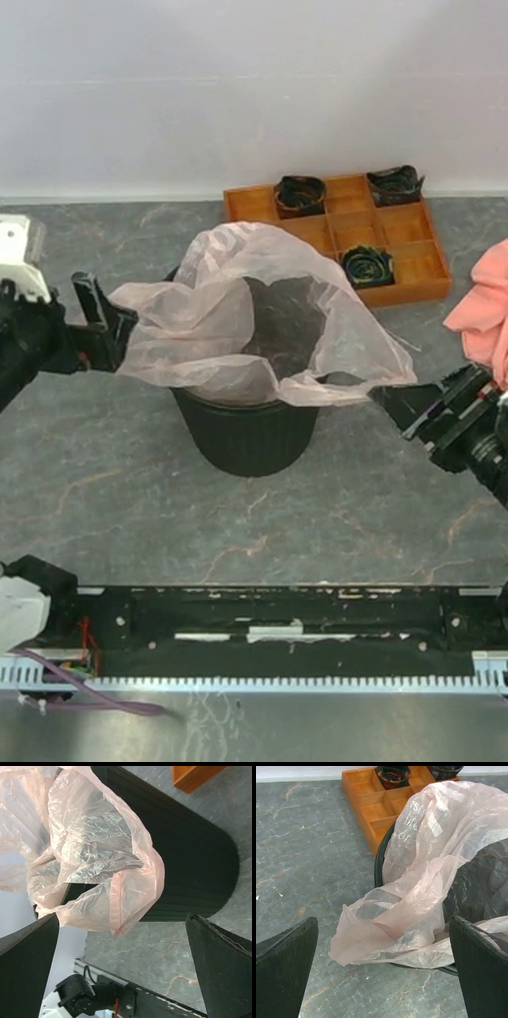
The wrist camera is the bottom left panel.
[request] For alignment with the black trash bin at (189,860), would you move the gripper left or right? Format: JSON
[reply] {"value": "right"}
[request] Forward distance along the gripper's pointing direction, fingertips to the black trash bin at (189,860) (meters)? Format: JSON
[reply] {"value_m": 0.138}
